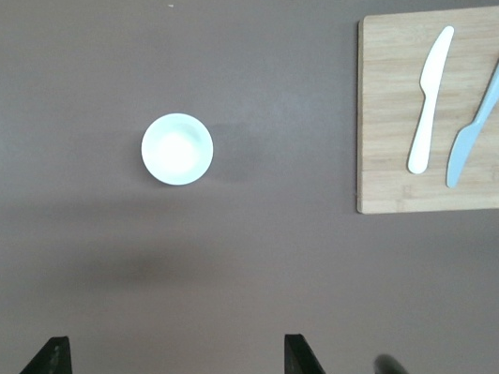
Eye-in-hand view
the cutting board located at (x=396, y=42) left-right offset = 25 centimeters right
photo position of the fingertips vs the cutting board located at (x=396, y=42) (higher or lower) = lower
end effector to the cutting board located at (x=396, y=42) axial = 29 centimeters
